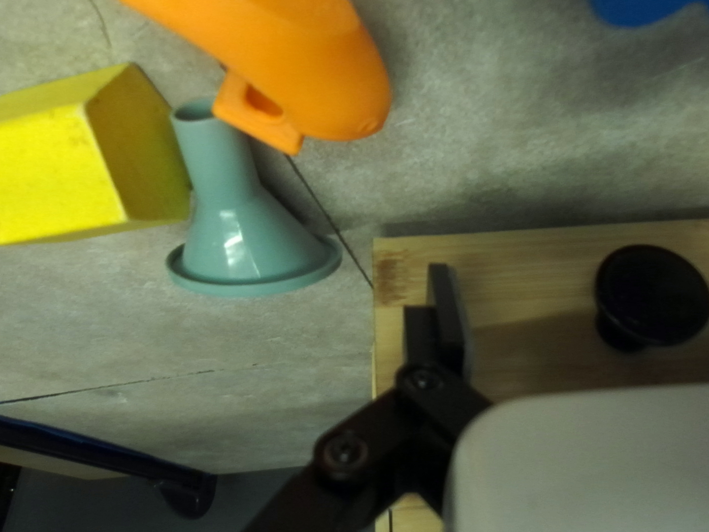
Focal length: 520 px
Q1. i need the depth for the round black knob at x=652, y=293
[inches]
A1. ~6.0 inches

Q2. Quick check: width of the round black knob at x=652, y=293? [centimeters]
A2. ~3.4 centimeters

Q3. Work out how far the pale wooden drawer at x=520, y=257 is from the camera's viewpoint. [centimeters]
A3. ~17.7 centimeters

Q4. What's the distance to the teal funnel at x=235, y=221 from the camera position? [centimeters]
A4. ~14.4 centimeters

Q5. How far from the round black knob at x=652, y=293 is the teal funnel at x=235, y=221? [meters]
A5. ~0.121 meters

